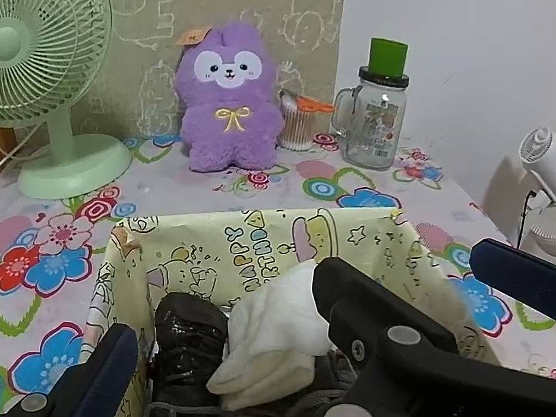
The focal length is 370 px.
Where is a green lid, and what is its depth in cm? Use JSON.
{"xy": [389, 54], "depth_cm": 41.5}
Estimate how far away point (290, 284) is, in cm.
20.8
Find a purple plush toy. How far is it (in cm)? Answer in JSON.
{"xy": [224, 81], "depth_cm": 44.5}
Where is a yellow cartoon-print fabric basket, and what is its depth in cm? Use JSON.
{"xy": [220, 258], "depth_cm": 24.0}
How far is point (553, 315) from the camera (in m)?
0.100
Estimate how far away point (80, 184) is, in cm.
42.6
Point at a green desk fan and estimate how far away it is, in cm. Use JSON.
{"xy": [19, 27], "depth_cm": 25.5}
